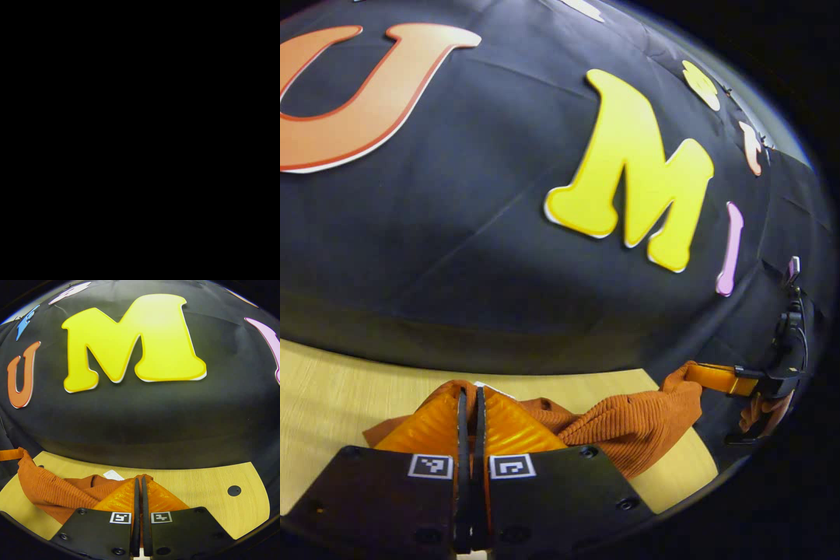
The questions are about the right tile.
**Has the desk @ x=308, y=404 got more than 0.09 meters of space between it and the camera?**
yep

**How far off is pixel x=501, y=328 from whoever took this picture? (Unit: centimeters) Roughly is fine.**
Approximately 38 centimeters.

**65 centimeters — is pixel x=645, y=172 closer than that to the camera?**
yep

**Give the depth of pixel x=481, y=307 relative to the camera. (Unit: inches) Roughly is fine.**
It's roughly 14 inches from the lens.

